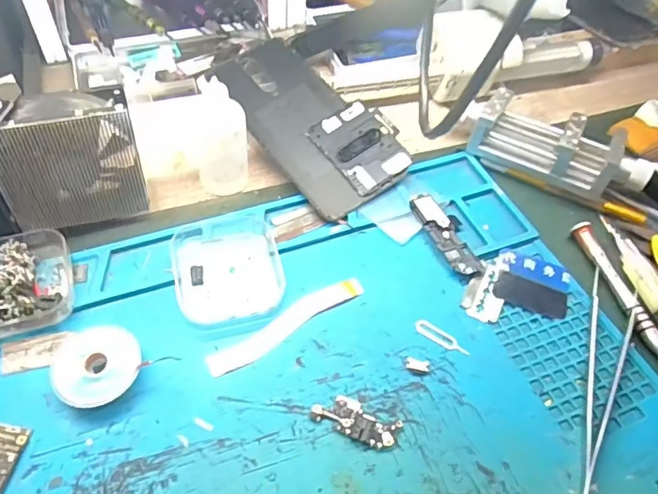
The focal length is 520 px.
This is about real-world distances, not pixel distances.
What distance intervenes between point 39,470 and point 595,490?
0.269m

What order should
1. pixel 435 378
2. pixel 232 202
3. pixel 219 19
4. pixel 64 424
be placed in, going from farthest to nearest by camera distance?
pixel 219 19, pixel 232 202, pixel 435 378, pixel 64 424

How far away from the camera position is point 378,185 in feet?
1.186

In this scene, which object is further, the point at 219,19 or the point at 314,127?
the point at 219,19

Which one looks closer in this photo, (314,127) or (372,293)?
(372,293)

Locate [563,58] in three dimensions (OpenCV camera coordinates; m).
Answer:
(0.196, -0.158, 0.449)

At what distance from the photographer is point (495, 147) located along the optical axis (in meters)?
0.391

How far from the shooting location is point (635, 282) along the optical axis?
337mm

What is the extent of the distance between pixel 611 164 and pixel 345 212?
0.177 m

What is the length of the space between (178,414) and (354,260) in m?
0.139

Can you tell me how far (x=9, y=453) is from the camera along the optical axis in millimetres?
241

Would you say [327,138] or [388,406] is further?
[327,138]

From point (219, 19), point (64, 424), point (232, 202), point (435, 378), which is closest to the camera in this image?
point (64, 424)

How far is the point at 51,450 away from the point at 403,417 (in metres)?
0.179

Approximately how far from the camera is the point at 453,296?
32.3 centimetres

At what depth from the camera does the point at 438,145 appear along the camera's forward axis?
406 millimetres

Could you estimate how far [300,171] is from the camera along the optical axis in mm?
363

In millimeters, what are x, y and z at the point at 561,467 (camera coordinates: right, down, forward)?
(115, 109, 266)

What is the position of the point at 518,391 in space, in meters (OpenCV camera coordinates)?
(0.102, 0.079, 0.290)

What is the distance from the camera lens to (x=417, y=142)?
40.9 centimetres

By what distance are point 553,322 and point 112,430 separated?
0.839ft

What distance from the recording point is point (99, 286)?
0.303 meters

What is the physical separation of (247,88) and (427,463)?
284mm
